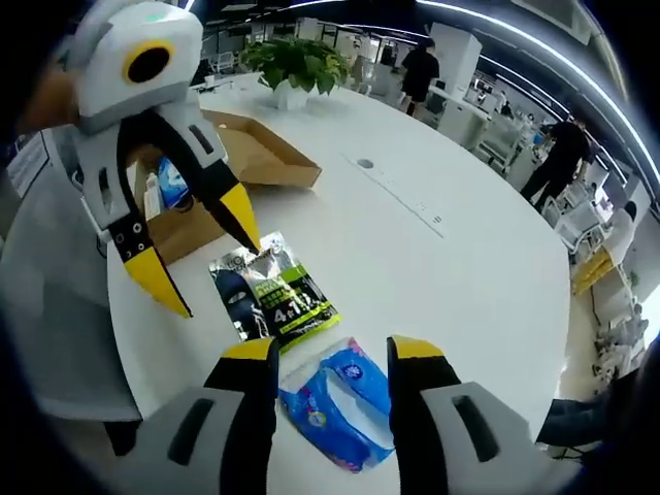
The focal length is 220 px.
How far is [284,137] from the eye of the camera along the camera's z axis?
532 millimetres

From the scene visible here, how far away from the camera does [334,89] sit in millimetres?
1019

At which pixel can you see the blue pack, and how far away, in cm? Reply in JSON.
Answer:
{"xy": [340, 402], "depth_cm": 15.5}

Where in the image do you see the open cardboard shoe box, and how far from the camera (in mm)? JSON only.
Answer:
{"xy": [258, 150], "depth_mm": 430}

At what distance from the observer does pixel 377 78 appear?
253.3cm

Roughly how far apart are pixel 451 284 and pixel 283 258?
0.267m

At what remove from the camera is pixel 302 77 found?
1.790 ft

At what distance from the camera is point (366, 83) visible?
8.032 feet

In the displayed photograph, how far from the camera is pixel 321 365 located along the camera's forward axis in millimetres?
182

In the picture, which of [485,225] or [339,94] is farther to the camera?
[339,94]

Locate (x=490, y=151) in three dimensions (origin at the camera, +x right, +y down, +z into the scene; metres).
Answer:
(2.071, -1.208, 2.066)

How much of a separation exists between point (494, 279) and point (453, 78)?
524.4cm

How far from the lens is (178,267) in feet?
0.866

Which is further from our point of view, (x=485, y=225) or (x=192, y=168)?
(x=485, y=225)

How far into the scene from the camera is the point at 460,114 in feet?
6.841

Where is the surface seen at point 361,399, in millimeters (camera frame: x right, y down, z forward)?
(28, 140, 157)

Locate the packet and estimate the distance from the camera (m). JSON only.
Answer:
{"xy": [273, 299], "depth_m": 0.262}

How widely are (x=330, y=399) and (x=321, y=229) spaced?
248mm

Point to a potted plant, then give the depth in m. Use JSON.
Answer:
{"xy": [299, 67], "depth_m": 0.523}

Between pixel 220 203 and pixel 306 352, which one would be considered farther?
pixel 306 352

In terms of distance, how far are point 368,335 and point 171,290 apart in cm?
22.3
